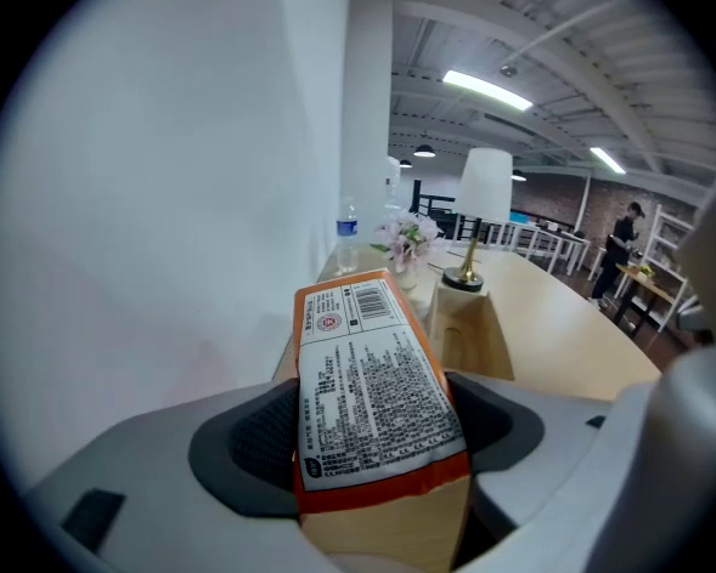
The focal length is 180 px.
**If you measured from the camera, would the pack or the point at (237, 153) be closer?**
The pack

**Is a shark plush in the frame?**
No

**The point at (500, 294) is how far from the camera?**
Approximately 46 cm

